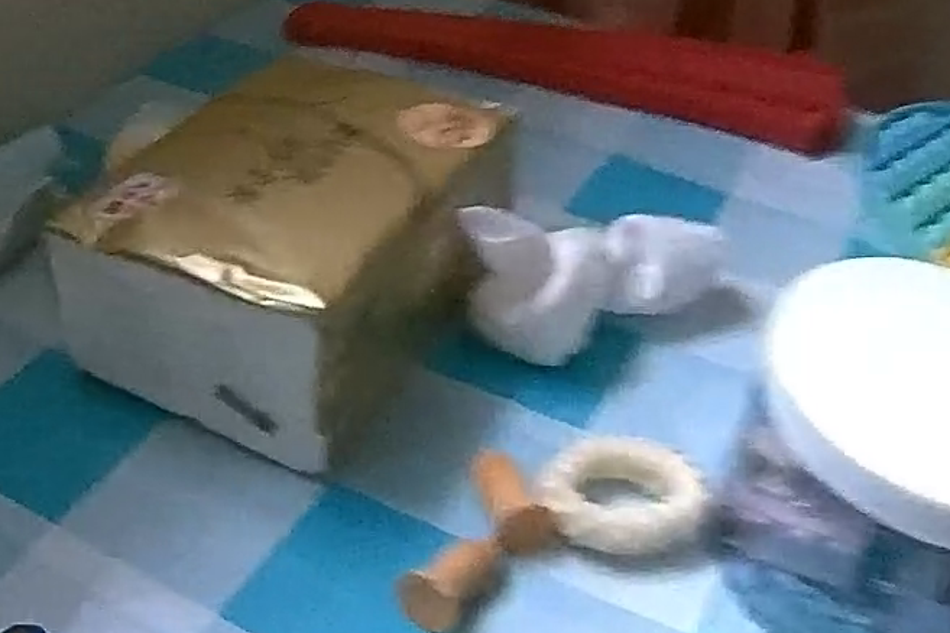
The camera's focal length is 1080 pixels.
The white scrunchie: how wide in centimeters? A rough figure will do.
=> 5 centimeters
Tell me how far it is between the tissue box at pixel (x=278, y=255) and the white scrunchie at pixel (x=671, y=509). (Unit: centimeters) A rough figure will do.
=> I get 13 centimeters.
Say the depth of the tissue box at pixel (x=278, y=255). (Unit: centimeters) A rough figure will do.
=> 28 centimeters.
